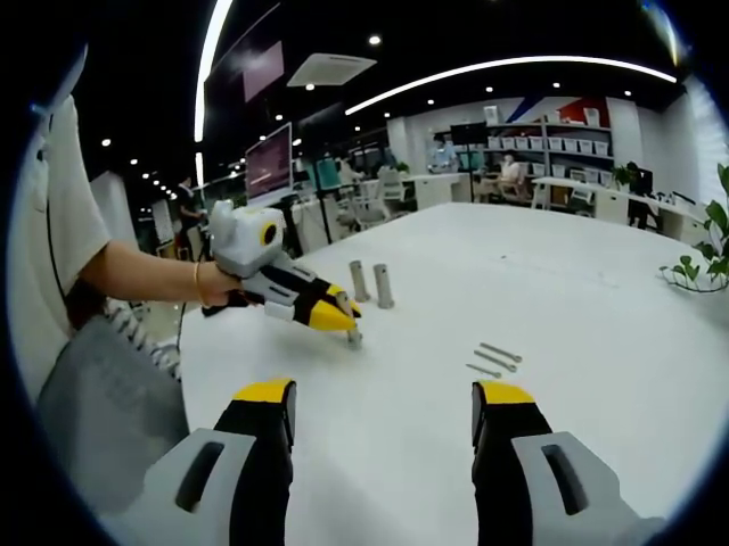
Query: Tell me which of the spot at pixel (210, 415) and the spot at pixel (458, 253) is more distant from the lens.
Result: the spot at pixel (458, 253)
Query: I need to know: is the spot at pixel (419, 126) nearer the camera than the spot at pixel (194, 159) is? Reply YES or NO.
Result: NO
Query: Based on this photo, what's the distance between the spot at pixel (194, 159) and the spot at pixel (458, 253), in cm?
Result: roughly 587.2 centimetres
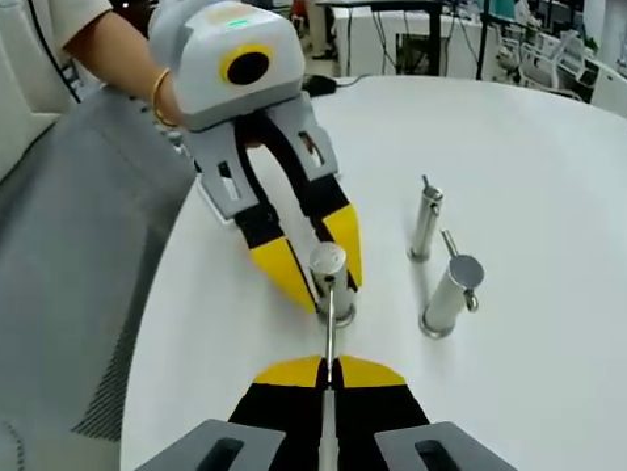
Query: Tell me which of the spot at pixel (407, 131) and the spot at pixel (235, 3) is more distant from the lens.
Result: the spot at pixel (407, 131)
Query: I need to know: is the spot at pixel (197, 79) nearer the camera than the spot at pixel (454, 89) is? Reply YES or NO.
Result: YES
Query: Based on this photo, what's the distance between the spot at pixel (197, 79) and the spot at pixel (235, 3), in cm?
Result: roughly 5.2 centimetres
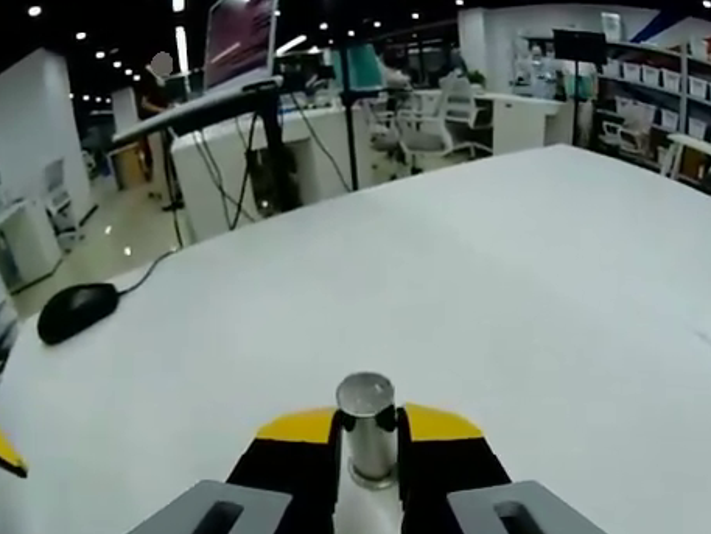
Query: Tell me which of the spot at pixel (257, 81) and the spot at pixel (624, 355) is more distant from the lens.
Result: the spot at pixel (257, 81)
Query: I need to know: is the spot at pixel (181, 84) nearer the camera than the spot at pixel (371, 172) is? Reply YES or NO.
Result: NO
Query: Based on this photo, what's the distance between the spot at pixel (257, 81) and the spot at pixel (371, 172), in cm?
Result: roughly 194.0 centimetres
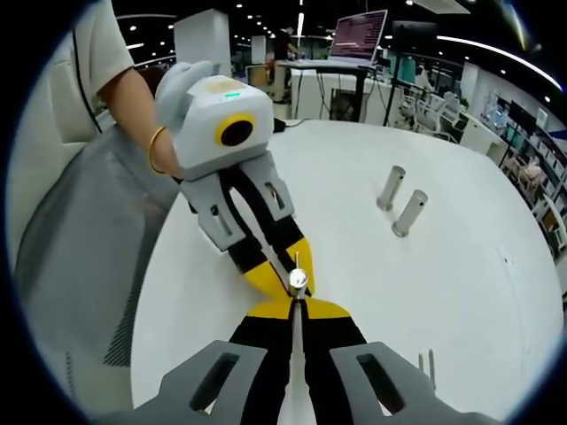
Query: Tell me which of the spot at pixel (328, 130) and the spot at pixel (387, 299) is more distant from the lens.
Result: the spot at pixel (328, 130)
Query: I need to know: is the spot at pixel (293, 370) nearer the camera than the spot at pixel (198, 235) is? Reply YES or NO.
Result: YES
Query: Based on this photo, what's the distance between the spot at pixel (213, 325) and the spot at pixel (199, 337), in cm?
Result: roughly 2.1 centimetres
